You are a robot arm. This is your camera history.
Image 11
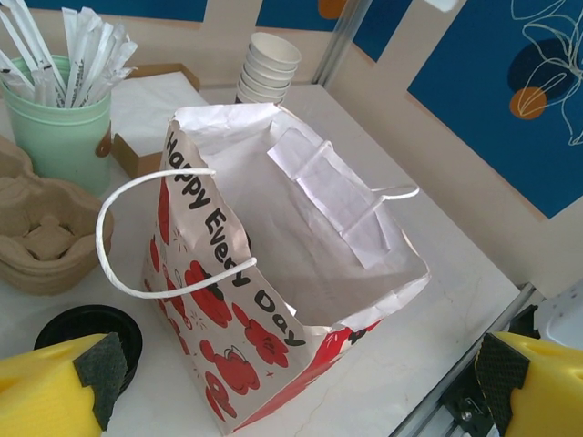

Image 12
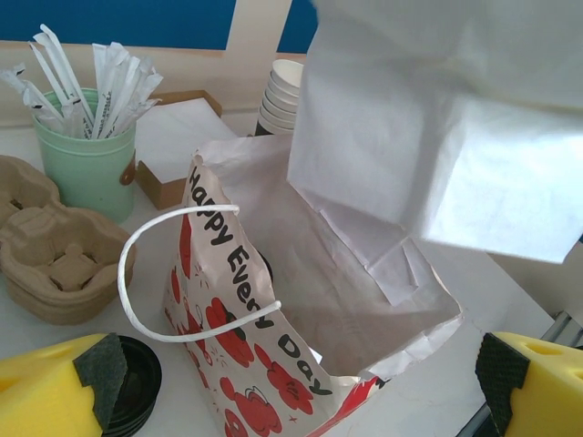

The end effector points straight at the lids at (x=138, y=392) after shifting 154 millimeters to the left and 233 millimeters down.
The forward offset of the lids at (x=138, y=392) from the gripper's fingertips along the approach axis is 169 millimeters.
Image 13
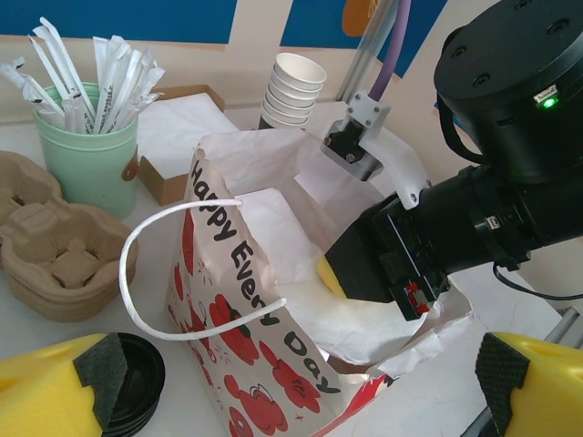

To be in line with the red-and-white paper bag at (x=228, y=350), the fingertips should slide 53 millimeters to the left.
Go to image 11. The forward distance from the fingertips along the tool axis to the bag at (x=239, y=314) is 127 millimeters.
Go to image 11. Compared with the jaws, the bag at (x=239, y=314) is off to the left.
